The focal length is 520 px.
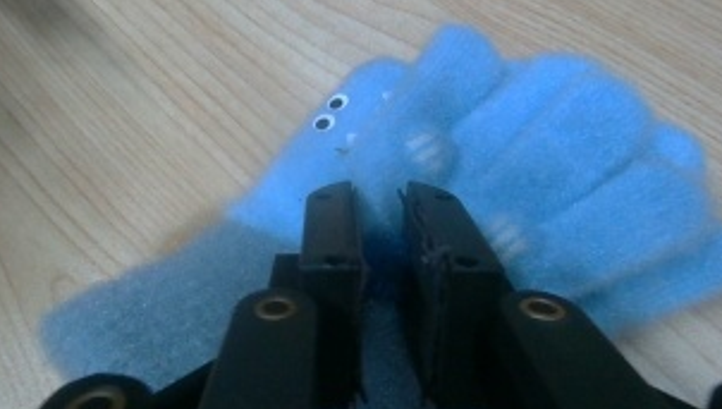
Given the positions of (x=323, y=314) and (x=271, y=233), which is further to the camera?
(x=271, y=233)

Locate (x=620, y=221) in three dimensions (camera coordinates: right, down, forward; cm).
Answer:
(4.5, 0.3, 9.3)

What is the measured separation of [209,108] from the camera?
0.483 feet

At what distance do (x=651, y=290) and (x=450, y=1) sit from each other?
10.3cm

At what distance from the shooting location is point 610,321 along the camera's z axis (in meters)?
0.093

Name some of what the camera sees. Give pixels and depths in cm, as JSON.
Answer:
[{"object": "blue gloves", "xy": [551, 144], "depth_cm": 9.7}]

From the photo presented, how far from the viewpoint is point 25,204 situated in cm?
13.8

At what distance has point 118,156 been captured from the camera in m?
0.143

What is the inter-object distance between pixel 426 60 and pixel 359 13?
2.05 inches

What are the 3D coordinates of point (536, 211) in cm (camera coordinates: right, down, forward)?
(3.2, 0.1, 9.7)

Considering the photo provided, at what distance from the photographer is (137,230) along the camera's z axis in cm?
13.3

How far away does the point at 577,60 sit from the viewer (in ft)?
0.341

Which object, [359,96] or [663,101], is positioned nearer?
[359,96]

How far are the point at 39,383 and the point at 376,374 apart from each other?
8.5 cm

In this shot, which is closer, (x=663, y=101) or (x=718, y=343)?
(x=718, y=343)

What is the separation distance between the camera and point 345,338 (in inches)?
2.91

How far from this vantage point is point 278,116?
145 mm

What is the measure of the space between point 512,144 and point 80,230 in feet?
0.362
